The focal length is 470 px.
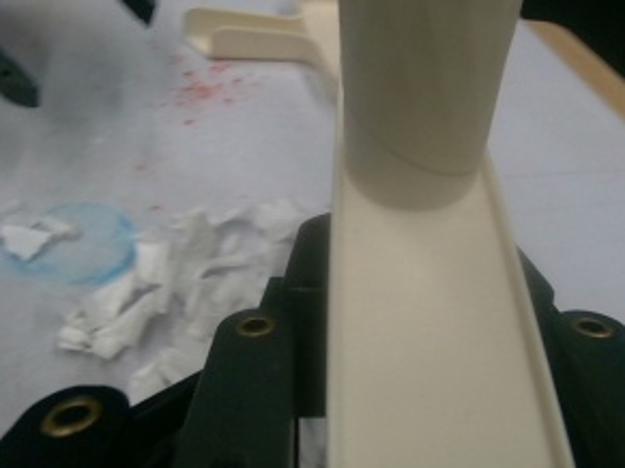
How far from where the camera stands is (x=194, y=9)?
1.050 feet

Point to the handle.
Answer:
(426, 80)

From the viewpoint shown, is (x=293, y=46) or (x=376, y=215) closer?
(x=376, y=215)

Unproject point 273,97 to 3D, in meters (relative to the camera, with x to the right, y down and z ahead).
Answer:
(-0.024, -0.087, 0.304)

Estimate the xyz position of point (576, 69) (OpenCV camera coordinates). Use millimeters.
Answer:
(246, -154, 413)

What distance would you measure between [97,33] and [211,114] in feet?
0.359

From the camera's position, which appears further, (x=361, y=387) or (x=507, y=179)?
(x=507, y=179)

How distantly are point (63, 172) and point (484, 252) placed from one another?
8.53 inches

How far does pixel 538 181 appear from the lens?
287 mm

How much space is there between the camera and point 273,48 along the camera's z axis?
32.6 centimetres

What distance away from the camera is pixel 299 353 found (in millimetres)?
77

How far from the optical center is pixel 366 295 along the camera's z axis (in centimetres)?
7.8

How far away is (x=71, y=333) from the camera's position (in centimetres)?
18.0

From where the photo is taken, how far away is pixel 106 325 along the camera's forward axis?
0.591 feet

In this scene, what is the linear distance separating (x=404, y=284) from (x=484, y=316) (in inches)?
0.55

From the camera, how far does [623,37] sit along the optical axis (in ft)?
4.234

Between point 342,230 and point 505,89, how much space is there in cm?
33.4

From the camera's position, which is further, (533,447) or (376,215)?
(376,215)
